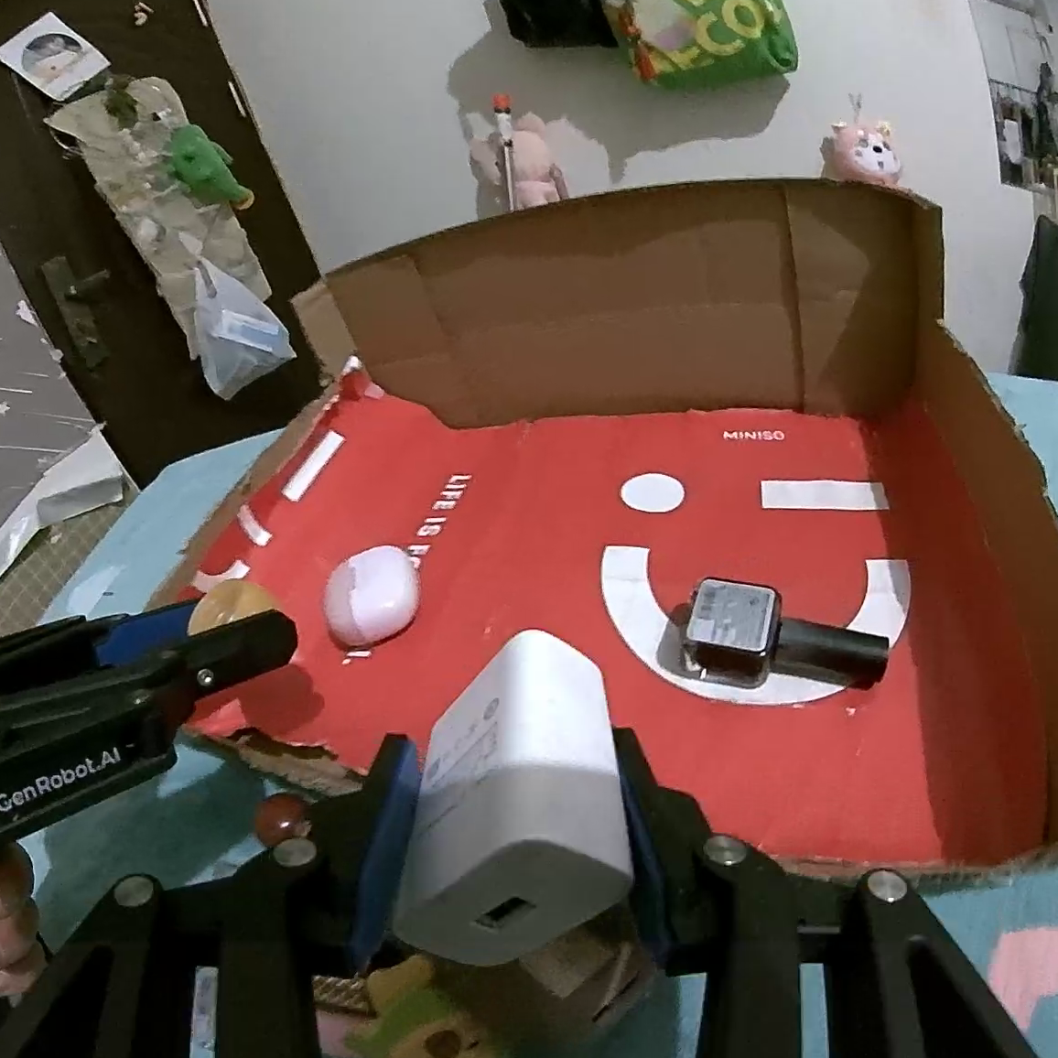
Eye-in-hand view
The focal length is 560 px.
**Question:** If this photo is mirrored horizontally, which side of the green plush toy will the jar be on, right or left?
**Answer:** Right.

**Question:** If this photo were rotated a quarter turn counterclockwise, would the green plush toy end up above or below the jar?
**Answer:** Above.

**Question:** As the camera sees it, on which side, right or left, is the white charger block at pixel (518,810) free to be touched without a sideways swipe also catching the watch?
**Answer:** Left.

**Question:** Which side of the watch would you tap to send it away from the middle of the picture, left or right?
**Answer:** Left.

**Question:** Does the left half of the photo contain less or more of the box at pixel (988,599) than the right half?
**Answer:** Less.

